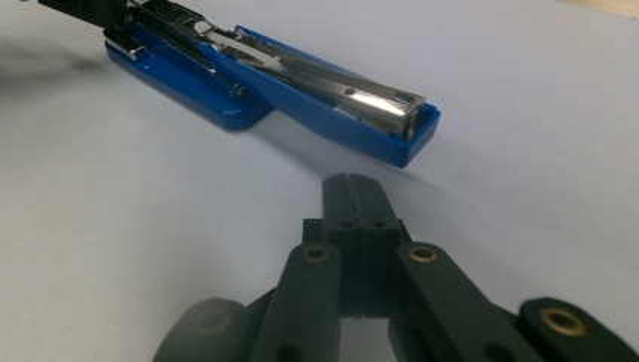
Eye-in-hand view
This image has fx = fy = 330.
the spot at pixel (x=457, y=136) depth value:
15 centimeters.
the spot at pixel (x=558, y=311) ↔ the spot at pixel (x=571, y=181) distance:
11 centimeters.
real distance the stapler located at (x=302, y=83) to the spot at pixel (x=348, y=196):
6 centimeters.
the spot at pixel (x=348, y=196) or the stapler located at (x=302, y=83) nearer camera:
The spot at pixel (x=348, y=196).
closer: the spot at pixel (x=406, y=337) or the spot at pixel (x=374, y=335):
The spot at pixel (x=406, y=337).
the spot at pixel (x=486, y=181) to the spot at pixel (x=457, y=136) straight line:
3 centimeters.
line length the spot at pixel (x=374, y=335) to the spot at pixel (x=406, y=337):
4 centimeters.
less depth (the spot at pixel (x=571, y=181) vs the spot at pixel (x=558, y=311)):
The spot at pixel (x=558, y=311).
